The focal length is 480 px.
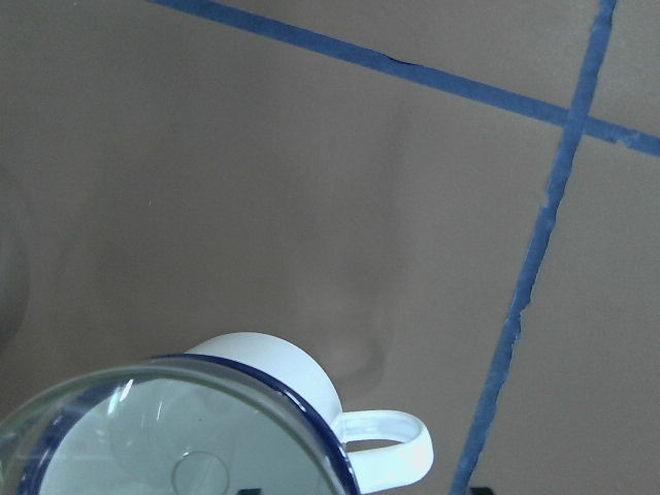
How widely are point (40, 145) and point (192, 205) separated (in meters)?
0.09

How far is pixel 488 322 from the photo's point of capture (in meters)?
0.25

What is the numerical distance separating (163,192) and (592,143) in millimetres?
224

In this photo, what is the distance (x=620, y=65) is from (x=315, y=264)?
0.19 meters

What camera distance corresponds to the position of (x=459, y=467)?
246 mm

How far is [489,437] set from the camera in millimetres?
246

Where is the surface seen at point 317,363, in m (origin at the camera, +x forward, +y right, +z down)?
(0.249, -0.007, 0.059)

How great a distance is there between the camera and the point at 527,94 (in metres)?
0.25

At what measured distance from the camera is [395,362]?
0.812ft

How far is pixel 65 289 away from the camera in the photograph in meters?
0.25

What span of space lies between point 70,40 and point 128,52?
0.107 feet

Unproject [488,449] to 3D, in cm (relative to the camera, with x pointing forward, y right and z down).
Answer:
(24.6, 8.1, 10.3)

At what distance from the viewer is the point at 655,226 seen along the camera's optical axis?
0.24 meters

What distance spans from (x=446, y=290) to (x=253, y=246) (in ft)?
0.34

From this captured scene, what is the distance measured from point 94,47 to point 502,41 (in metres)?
0.22

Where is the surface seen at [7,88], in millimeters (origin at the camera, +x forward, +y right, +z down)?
(256, -174, -87)

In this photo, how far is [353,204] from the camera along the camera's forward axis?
0.818 feet

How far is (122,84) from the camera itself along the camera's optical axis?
25.5cm
